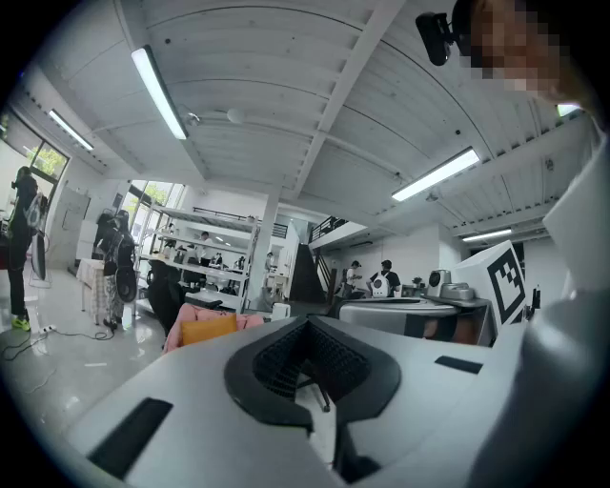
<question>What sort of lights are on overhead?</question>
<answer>Long, white tube-style ceiling lights</answer>
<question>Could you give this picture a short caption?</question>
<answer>Fisheye view of a busy robotics workspace</answer>
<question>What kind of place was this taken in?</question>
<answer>It is a bright indoor workspace with white walls, shelving and a shiny pale floor.</answer>
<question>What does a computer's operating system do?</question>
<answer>It manages the hardware and lets programs run and share the computer's resources.</answer>
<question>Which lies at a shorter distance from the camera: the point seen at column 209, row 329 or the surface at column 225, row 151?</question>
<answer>the point seen at column 209, row 329</answer>
